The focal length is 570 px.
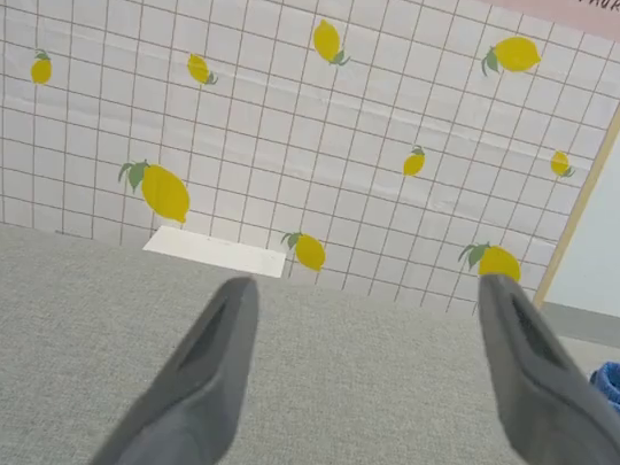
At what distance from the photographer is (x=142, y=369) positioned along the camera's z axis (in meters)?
0.316

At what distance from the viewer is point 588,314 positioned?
1161 millimetres

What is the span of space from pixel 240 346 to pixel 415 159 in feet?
2.759

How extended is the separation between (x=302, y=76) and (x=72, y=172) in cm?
41.5

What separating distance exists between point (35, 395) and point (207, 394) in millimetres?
249

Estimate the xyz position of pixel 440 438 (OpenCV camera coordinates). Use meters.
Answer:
(0.074, 0.117, 0.310)

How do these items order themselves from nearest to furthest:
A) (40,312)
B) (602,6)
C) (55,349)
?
1. (55,349)
2. (40,312)
3. (602,6)

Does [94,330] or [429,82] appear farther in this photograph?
[429,82]

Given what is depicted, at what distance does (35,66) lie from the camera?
34.65 inches

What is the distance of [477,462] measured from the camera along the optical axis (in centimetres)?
29.8

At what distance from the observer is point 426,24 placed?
823mm

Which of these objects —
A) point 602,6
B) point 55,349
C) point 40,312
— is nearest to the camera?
point 55,349

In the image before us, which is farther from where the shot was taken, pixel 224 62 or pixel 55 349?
pixel 224 62

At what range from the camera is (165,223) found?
0.977 m

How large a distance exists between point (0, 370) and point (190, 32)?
2.167ft

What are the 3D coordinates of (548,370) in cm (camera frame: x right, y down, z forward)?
(3.5, 2.0, 7.9)

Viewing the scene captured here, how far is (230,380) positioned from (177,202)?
90.2 centimetres

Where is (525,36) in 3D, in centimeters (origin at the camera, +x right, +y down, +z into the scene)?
(32.0, -29.5, 82.0)

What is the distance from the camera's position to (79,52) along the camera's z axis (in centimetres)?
86.7

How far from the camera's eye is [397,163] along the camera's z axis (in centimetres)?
90.5

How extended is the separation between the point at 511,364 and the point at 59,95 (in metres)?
0.947

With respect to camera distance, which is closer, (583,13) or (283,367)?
(283,367)

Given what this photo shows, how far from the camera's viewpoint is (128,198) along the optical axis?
96.2 cm
